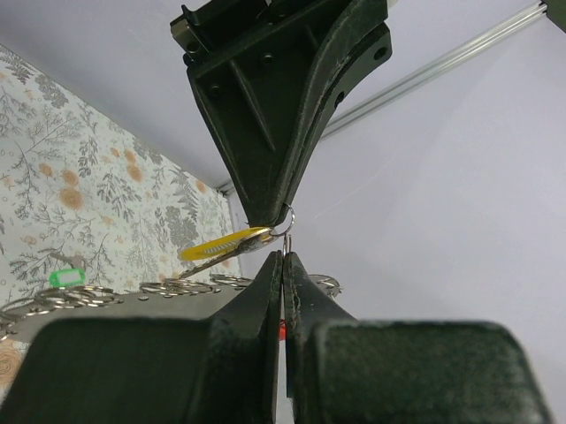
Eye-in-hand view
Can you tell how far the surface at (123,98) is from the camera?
It's roughly 76.5 cm from the lens.
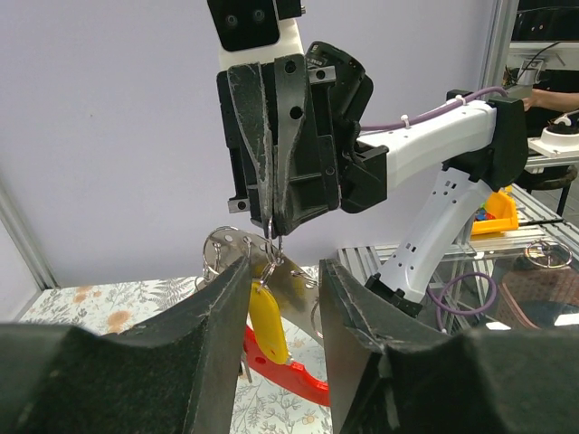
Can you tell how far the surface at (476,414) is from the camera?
It's roughly 3.3 cm from the lens.
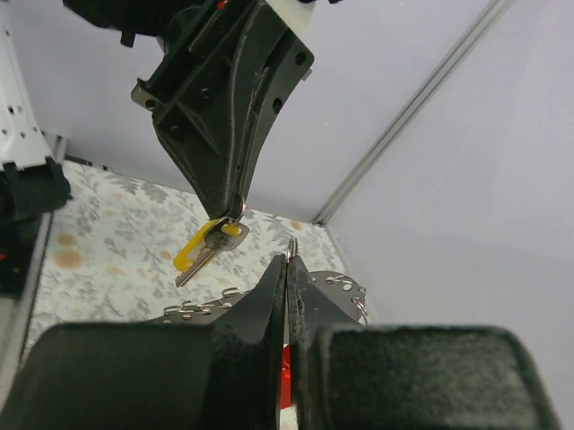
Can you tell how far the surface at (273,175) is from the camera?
It's roughly 97.7 cm from the lens.
